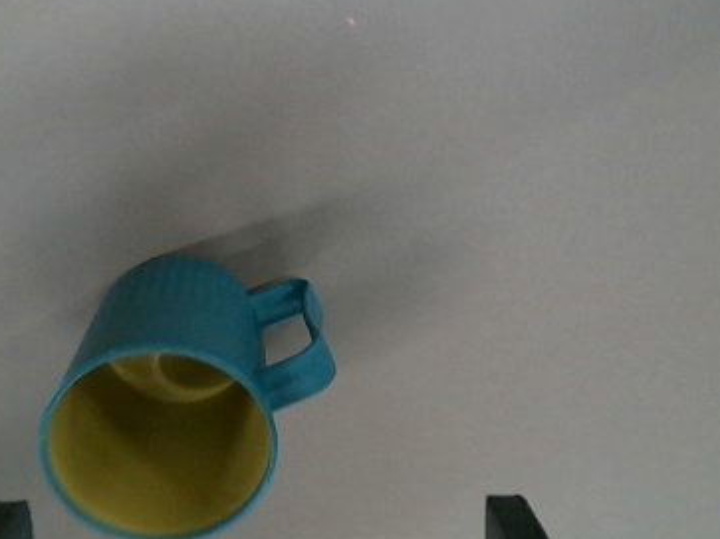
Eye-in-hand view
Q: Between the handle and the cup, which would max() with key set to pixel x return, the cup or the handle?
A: the handle
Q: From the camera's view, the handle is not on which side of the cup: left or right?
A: left
